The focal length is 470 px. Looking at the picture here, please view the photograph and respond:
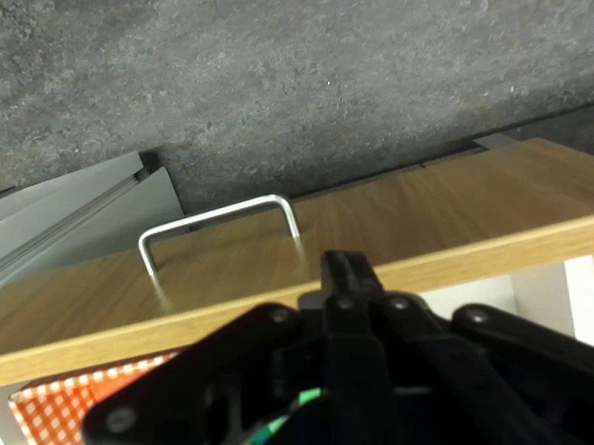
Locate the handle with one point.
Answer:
[217, 215]

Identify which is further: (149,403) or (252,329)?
(252,329)

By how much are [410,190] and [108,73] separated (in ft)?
3.075

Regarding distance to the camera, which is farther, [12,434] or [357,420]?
[12,434]

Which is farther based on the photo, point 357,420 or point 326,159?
point 326,159

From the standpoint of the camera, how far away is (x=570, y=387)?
106 mm

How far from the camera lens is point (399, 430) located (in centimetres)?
7.7

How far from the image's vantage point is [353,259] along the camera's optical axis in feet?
0.525

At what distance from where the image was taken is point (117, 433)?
3.17 inches

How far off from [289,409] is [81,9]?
1.127m

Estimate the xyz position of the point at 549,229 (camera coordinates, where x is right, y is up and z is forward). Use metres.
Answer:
(0.108, -0.003, 0.214)

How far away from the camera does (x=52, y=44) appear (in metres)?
1.031

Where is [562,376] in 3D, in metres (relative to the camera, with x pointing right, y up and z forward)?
(0.056, -0.033, 0.107)

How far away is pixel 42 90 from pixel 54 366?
39.95 inches

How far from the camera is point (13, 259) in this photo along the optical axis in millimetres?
533

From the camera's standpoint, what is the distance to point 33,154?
1112mm

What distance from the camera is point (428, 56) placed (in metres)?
0.999

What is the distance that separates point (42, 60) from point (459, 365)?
1.198 m
